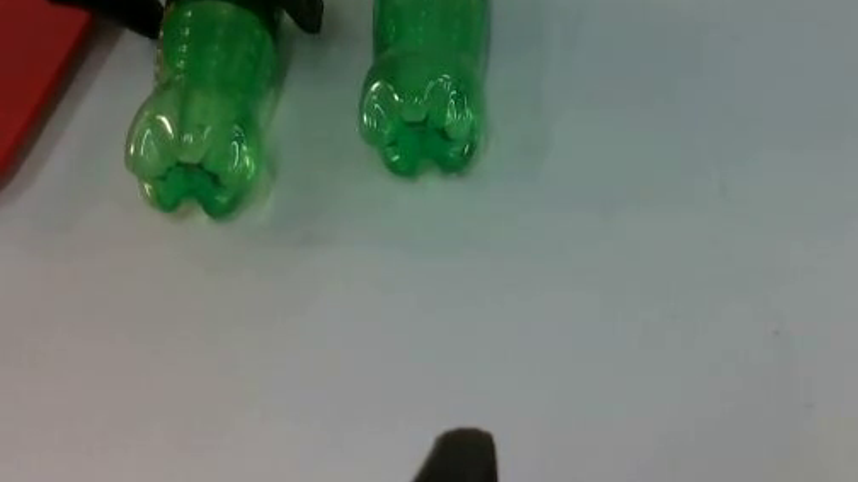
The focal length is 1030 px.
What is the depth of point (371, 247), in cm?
49.3
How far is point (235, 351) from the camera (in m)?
0.457
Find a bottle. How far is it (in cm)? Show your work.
Position in the image: (421, 104)
Opposite edges: (374, 9), (486, 14)
Span in the image = √((486 − 374)² + (14 − 9)²) = 112 px
Physical span ≈ 5.8 cm
Depth = focal length × physical span / span in the image = 1030 × 5.8 / 112 = 53.3 cm
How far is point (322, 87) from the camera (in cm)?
56.7
